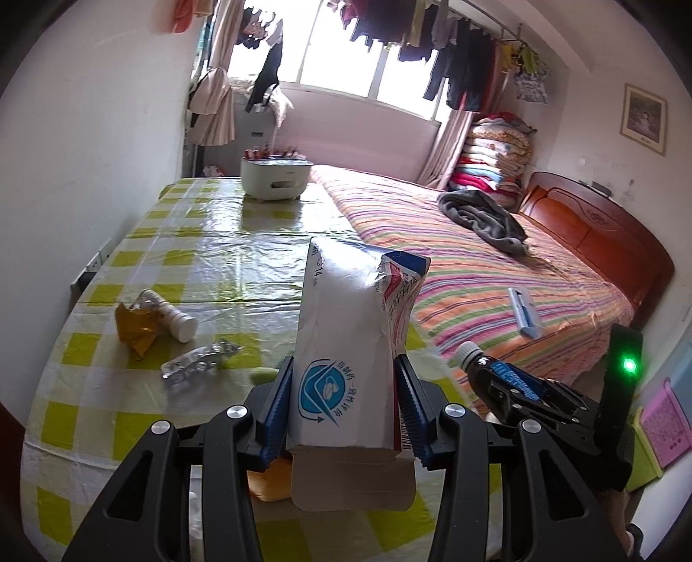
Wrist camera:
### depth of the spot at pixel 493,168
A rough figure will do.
roughly 82 inches

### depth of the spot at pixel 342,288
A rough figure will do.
roughly 5 inches

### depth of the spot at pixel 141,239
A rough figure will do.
roughly 17 inches

